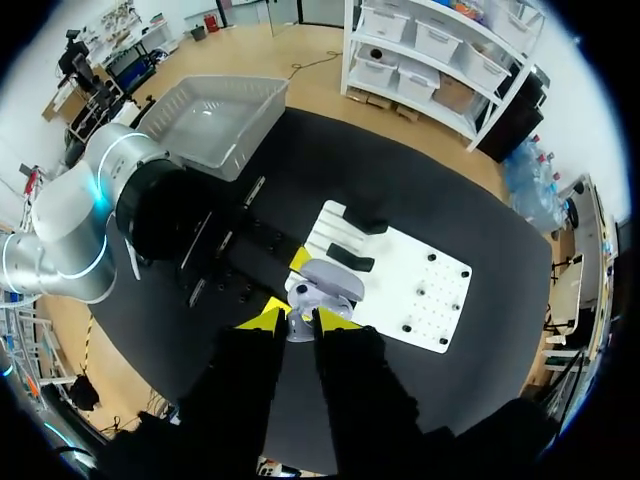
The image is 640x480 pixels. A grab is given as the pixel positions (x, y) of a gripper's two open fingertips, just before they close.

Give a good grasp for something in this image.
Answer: [[341, 206], [382, 245]]

